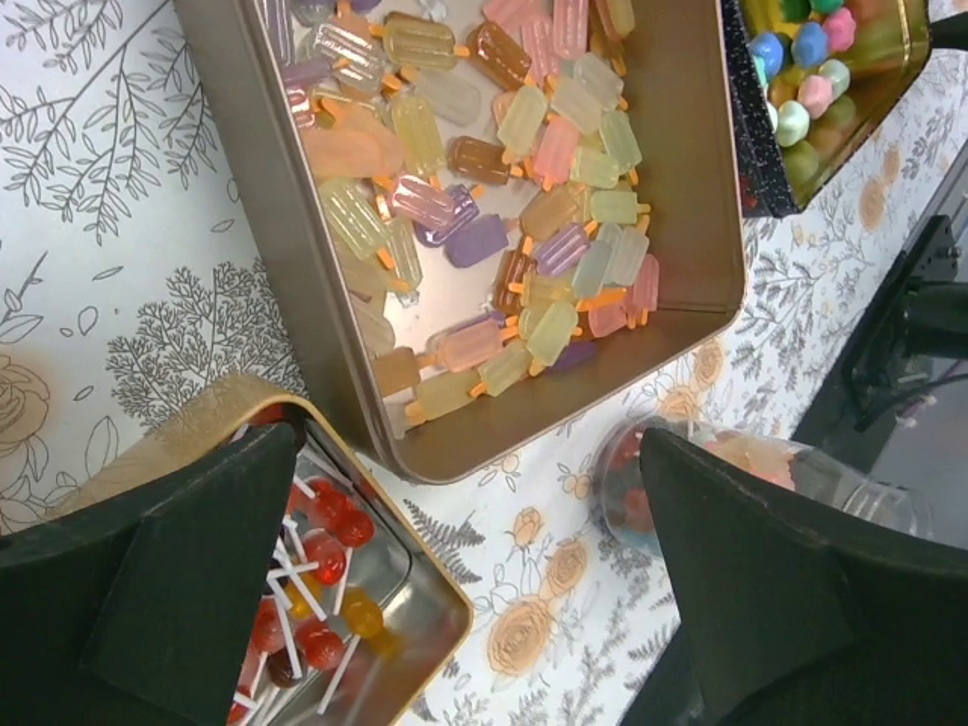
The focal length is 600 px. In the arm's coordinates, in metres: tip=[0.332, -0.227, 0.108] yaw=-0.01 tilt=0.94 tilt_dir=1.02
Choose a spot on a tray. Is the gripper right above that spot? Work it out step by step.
Tray: at (676, 91)
Going straight down, the gripper lands at: (333, 394)
Gap right in the picture ≈ 0.141 m
Gap up in the picture ≈ 0.125 m
Picture right, in the arm's axes = (cos(yaw), sin(yaw)) = (cos(-0.01), sin(-0.01)) = (1.000, -0.010)
Picture up, in the arm's axes = (-sin(yaw), cos(yaw)) = (0.010, 1.000)
Move = gap right × picture right + gap up × picture up = 0.141 × (1.000, -0.010) + 0.125 × (0.010, 1.000) = (0.142, 0.124) m
Goal = tip + move = (0.332, -0.227) + (0.142, 0.124) = (0.474, -0.103) m
Distance to move = √(0.142² + 0.124²) = 0.189 m
Lined up (within 0.02 m)? 0.189 ≥ 0.02, so no
